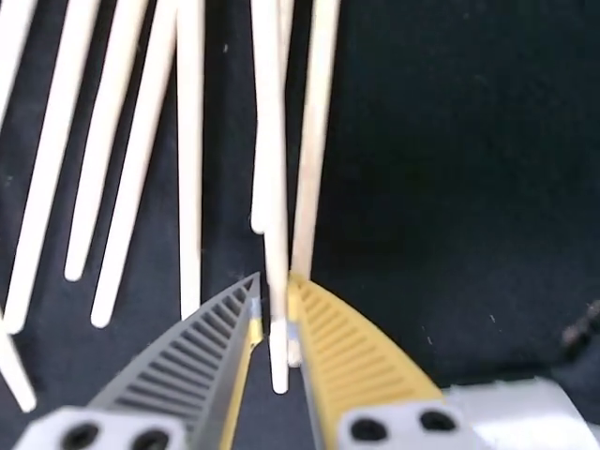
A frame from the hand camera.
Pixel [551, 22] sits 103 millimeters from the camera.
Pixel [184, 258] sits 130 millimeters from the camera.
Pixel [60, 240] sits 130 millimeters from the camera.
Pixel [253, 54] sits 107 millimeters from the camera.
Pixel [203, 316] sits 106 millimeters from the camera.
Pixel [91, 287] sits 137 millimeters from the camera.
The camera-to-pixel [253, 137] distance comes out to 116 millimeters.
